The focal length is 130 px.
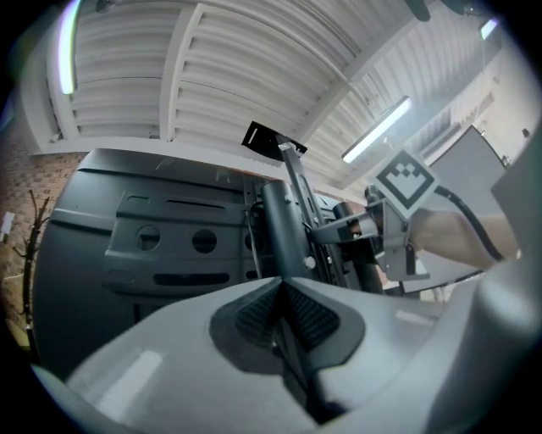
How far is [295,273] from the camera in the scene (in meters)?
0.139

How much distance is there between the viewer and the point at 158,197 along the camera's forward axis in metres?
0.128

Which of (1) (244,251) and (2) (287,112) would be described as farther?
(2) (287,112)

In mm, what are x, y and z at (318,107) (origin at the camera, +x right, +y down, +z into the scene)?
(479, -1228, 1138)

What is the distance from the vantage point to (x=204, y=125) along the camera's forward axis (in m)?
1.130

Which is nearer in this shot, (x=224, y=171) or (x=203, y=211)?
(x=203, y=211)

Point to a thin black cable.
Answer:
(295,356)

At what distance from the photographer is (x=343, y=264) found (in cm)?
25.3

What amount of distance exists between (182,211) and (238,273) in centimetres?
10.3

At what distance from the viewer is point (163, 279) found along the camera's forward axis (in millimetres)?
96

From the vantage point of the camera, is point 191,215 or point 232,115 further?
point 232,115

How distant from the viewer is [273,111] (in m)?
1.190

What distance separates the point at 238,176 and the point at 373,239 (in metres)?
0.356

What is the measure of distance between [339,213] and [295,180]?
0.450 ft

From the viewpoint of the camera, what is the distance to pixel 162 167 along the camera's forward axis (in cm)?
23.4

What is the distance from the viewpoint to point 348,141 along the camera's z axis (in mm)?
1740

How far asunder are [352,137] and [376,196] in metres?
2.251

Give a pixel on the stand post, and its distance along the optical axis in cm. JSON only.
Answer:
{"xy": [284, 238], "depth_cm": 15.4}

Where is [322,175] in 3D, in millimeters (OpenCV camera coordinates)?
(909, -823, 2378)
